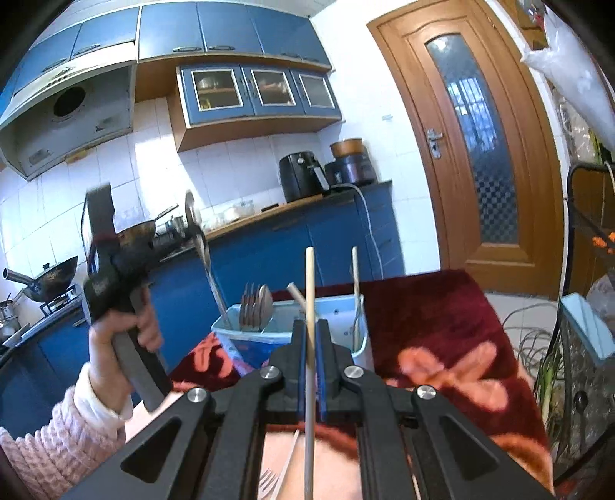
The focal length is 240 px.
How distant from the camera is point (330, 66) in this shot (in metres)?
1.260

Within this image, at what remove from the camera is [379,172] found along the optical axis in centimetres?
147.1

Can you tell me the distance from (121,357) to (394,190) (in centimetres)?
161.5

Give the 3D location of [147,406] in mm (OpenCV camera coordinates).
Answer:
(-151, 131, 154)

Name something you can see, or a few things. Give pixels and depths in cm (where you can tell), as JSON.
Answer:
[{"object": "dark red patterned cloth", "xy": [442, 319], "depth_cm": 32.2}, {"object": "wooden chopstick", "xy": [309, 292], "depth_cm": 13.2}, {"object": "spoon", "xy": [266, 306]}, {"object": "fork", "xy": [269, 481]}]

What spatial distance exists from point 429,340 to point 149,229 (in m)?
0.976

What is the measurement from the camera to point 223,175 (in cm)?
127.1

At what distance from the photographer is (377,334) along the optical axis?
1.150ft

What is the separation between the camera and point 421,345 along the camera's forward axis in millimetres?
289

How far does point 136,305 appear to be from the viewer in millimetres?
175

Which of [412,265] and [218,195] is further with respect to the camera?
[412,265]

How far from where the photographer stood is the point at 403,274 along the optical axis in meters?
1.627

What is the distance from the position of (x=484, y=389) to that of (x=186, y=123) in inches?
50.50

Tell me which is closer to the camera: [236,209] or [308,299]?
[308,299]

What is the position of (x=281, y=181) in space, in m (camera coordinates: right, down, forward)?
(-0.164, -0.520, 1.367)

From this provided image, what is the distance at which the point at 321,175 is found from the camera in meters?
1.226

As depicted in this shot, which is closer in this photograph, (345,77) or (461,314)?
(461,314)

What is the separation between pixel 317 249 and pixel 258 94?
936mm
